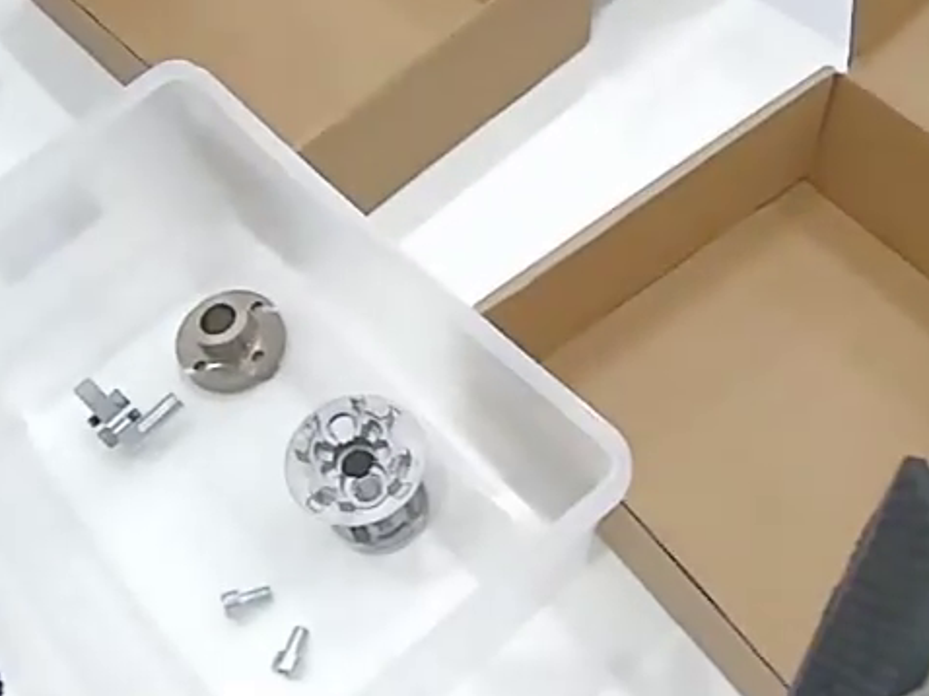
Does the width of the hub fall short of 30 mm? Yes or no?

No

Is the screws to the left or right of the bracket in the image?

Right

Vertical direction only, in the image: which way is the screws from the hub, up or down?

Down

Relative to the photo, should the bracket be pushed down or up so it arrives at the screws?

Down

